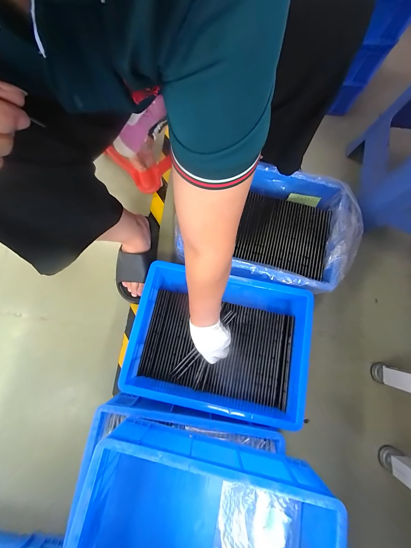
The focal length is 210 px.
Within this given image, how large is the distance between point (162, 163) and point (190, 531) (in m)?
0.86

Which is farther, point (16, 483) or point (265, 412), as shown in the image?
point (16, 483)

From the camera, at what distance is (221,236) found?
270mm

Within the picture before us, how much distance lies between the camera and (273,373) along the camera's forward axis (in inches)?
20.53

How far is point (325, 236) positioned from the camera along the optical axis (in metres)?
0.59

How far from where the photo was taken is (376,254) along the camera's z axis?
63.2 centimetres

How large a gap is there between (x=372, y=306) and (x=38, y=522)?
1.07 meters

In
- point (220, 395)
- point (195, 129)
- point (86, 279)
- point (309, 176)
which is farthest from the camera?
point (86, 279)

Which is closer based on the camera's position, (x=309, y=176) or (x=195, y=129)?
(x=195, y=129)

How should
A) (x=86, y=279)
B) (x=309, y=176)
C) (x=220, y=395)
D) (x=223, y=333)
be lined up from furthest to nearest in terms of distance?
(x=86, y=279), (x=309, y=176), (x=220, y=395), (x=223, y=333)

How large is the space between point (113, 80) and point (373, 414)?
83.2 centimetres

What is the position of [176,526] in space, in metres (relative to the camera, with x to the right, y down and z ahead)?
(-0.056, 0.491, 0.407)

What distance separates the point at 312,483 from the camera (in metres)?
0.37

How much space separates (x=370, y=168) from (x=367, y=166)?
1.7cm

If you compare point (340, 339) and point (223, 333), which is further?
point (340, 339)

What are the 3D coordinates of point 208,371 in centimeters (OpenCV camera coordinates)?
(0.8, 24.8, 53.0)

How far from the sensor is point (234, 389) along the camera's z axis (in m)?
0.52

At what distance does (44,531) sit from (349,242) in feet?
3.48

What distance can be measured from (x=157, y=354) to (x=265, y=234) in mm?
438

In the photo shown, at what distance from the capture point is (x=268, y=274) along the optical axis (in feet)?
1.70

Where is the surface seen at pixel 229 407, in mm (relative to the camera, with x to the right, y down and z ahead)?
(59, 324, 505)

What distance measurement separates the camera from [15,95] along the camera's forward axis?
143 mm

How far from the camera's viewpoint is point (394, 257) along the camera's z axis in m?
0.64
